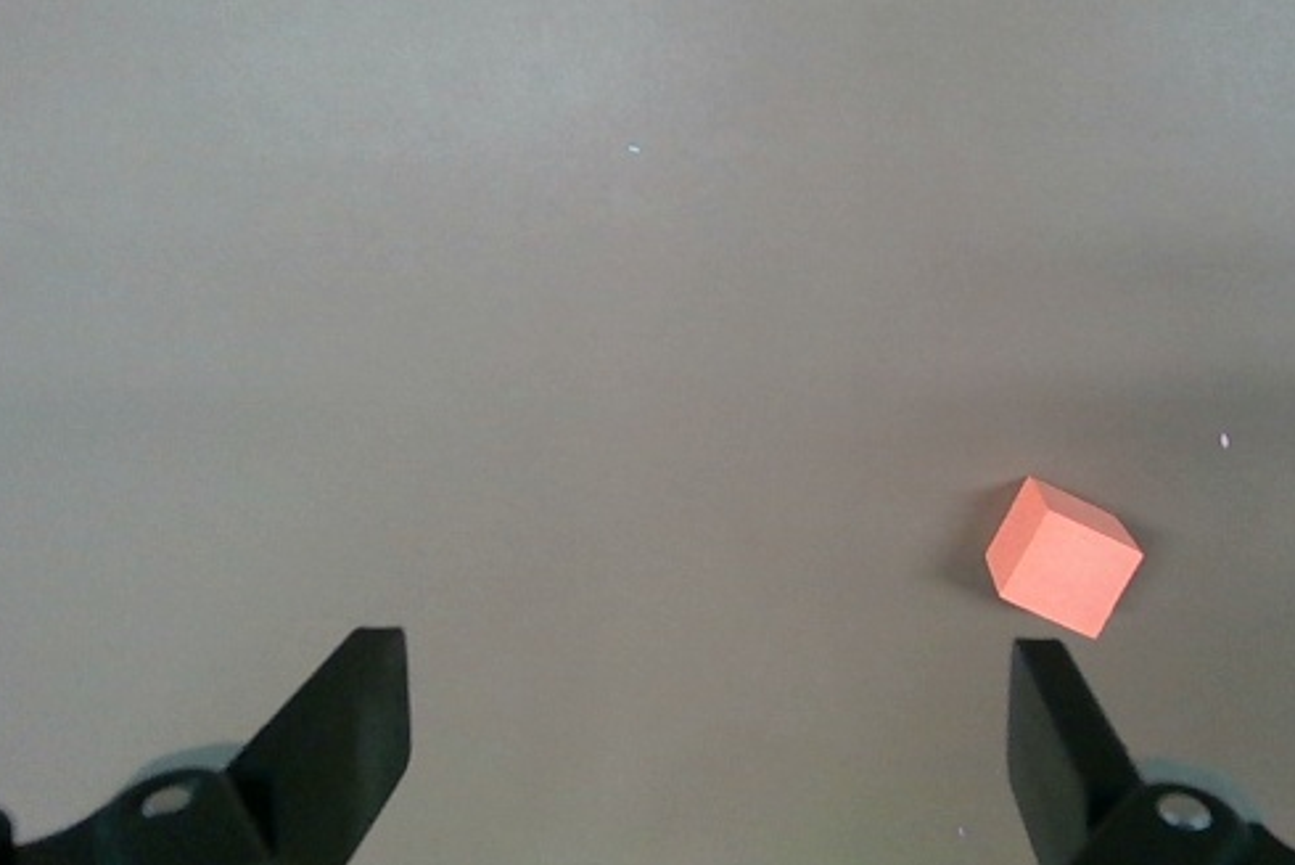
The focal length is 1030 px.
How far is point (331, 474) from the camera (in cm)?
65.9
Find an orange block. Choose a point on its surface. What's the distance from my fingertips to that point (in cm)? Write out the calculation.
Where the fingertips would meet: at (710, 689), depth: about 16.4 cm
Orange block: at (1063, 556), depth: about 58.2 cm
Ahead = object depth - fingertip depth = 58.2 - 16.4 = 41.8 cm
Right of the fingertips: about 17.5 cm
Down from the fingertips: about 8.2 cm
Straight-line distance = sqrt(ahead^2 + right^2 + down^2) = sqrt(41.8^2 + 17.5^2 + 8.2^2) = 46.1 cm
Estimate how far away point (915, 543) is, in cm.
64.7
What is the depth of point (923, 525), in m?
0.65
